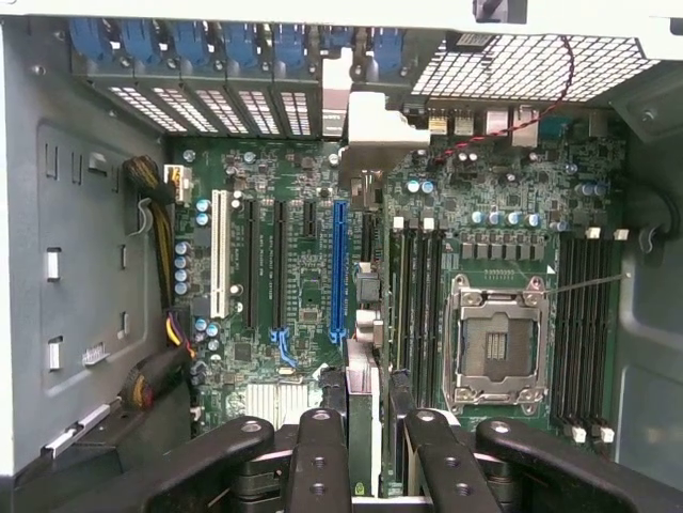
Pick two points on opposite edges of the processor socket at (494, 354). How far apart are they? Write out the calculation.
Physical size ≈ 8.4 cm
Edges: (493, 404), (497, 289)
Apparent size = √((497 - 493)² + (404 - 289)²) = 115 px
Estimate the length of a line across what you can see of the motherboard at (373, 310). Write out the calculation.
Physical size ≈ 30.8 cm
Edges: (191, 320), (616, 298)
Apparent size = √((616 - 191)² + (320 - 298)²) = 426 px
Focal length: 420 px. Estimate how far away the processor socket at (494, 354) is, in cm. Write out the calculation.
Depth = focal length × physical size / apparent size = 420 × 8.4 / 115 = 30.7 cm
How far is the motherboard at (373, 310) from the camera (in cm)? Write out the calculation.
Depth = focal length × physical size / apparent size = 420 × 30.8 / 426 = 30.4 cm
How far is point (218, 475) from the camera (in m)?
0.092
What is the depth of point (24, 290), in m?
0.158
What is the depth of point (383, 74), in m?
0.186
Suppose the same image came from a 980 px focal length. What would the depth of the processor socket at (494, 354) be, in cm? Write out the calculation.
Depth = focal length × physical size / apparent size = 980 × 8.4 / 115 = 71.6 cm
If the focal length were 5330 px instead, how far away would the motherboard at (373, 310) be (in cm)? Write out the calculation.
Depth = focal length × physical size / apparent size = 5330 × 30.8 / 426 = 385.4 cm
